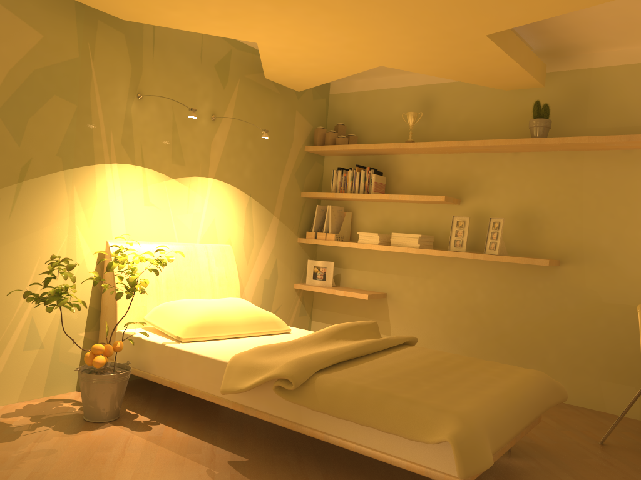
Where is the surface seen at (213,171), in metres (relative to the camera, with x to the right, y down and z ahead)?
(-0.77, -0.49, 3.98)

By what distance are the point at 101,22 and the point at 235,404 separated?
2.28 m

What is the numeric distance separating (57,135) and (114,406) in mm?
1487

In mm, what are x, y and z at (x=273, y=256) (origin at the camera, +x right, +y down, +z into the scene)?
(-385, 137, 4587)

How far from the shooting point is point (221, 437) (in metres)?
2.71

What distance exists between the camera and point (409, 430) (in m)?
2.03

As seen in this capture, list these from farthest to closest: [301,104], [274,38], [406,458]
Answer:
[301,104] → [274,38] → [406,458]

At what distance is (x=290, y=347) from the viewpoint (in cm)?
281

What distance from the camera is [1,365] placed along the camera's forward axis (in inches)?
114

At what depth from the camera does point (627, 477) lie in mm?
2613

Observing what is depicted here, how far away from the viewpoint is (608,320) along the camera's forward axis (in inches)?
144

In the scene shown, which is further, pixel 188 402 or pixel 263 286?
pixel 263 286

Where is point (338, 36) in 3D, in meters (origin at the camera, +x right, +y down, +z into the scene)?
(0.10, -1.15, 3.15)

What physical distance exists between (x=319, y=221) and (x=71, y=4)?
2514 millimetres

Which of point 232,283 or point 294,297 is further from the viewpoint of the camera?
point 294,297

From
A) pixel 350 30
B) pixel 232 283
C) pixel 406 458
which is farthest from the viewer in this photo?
pixel 232 283

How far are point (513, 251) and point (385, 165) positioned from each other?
4.21 feet

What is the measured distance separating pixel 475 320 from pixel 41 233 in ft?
9.85

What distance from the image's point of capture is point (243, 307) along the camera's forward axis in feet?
11.2

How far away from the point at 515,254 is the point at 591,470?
1701 mm

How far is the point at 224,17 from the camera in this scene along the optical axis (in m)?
2.99

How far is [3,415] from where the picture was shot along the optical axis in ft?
9.10

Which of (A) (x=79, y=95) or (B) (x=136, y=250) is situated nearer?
(A) (x=79, y=95)
